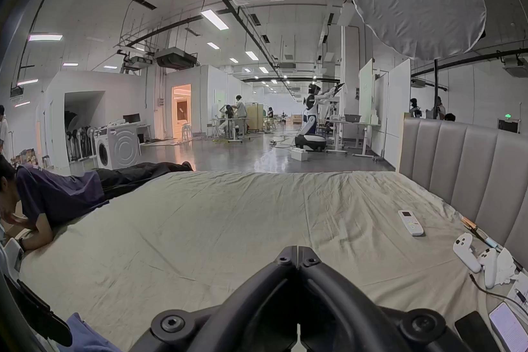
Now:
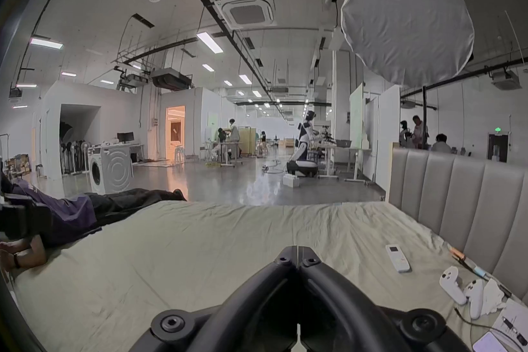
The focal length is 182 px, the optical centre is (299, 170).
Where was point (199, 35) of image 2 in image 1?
[203, 13]
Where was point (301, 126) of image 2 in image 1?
[307, 99]
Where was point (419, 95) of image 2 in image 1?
[430, 74]
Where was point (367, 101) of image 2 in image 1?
[377, 77]
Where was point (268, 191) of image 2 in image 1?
[275, 165]
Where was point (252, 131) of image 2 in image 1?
[260, 107]
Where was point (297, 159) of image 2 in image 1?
[305, 134]
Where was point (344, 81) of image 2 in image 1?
[353, 58]
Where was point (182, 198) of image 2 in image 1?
[191, 169]
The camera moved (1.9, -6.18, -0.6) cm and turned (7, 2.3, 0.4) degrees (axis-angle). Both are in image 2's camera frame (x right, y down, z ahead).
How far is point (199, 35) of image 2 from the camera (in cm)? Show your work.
In image 1: (203, 13)
Lens distortion: too large to triangulate
Depth by eye ≈ 312.9 cm
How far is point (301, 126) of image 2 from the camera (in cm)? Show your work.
In image 1: (307, 99)
Lens distortion: small
Corrected for the turn = (307, 99) rotated by (-7, -2.3, -0.4) degrees = (299, 124)
Disparity in x = 299 − 301 = -2 px, too small to triangulate
Depth by eye ≈ 408.1 cm
